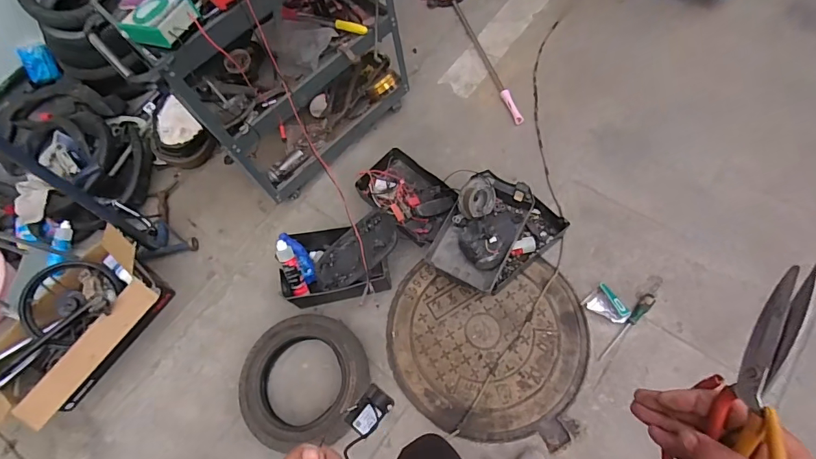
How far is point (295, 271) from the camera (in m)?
1.31
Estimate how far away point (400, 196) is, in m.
1.51
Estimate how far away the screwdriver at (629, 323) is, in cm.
126.6
